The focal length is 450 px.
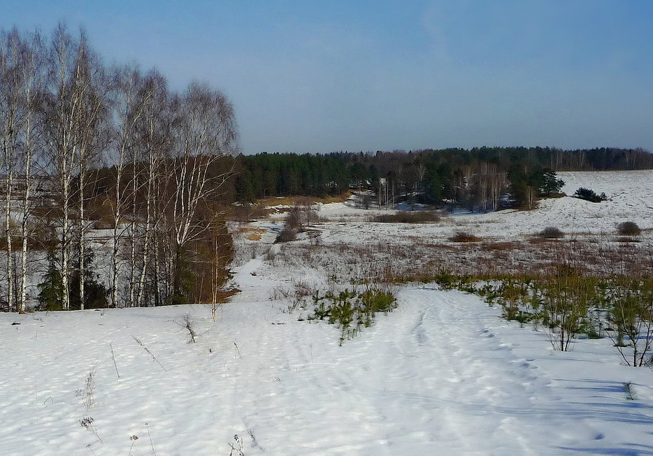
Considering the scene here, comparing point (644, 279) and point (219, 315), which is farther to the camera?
point (219, 315)

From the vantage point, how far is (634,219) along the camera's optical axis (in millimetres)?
48642

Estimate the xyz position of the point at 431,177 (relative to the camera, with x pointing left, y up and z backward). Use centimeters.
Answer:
(-1725, 824, -7493)

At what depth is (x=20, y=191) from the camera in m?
17.6

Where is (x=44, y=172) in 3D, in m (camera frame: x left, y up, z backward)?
(11.12, 2.20, -17.25)

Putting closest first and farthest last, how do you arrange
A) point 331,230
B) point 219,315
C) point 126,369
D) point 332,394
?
1. point 332,394
2. point 126,369
3. point 219,315
4. point 331,230

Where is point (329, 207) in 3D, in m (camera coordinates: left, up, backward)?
(-0.47, 3.54, -76.83)

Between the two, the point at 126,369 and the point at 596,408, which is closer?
the point at 596,408

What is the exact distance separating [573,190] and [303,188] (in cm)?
4419

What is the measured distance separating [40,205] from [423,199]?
213 ft

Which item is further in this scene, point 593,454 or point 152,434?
point 152,434

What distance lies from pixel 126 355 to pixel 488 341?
7645mm

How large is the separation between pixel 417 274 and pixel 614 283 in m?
15.8

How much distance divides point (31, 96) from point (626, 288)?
66.9 ft

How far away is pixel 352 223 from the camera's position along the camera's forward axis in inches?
2218

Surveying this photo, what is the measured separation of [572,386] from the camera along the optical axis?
6.01 metres

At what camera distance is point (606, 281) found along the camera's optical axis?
14478mm

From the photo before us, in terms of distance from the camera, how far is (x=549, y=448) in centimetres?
439

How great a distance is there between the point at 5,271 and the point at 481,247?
101 feet

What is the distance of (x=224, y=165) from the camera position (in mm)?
22594

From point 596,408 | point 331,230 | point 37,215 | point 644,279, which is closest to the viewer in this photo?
point 596,408

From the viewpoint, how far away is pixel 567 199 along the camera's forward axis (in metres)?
63.7

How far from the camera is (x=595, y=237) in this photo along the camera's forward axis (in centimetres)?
3711
